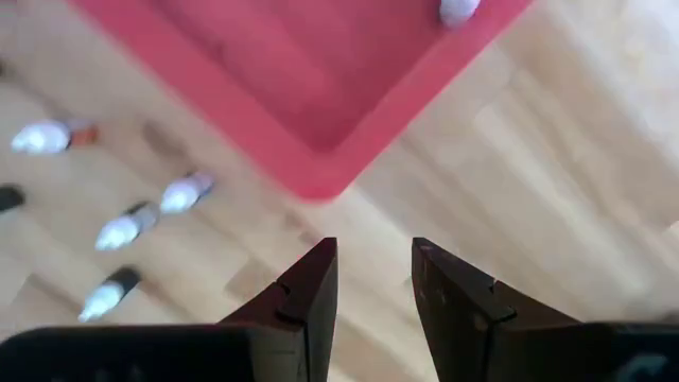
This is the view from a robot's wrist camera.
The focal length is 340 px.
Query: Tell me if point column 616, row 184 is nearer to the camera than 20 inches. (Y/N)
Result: Y
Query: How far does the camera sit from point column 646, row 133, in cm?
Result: The depth of point column 646, row 133 is 23.1 centimeters.
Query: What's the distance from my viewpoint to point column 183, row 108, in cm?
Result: From the viewpoint of this photo, point column 183, row 108 is 22.8 centimeters away.
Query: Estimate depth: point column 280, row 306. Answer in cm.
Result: The distance from the camera to point column 280, row 306 is 6.4 centimeters.
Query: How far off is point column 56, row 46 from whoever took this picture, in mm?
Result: In this image, the depth of point column 56, row 46 is roughly 217 millimeters.
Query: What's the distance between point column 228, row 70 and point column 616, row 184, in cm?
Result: A straight line from point column 228, row 70 to point column 616, row 184 would be 27.8 centimeters long.
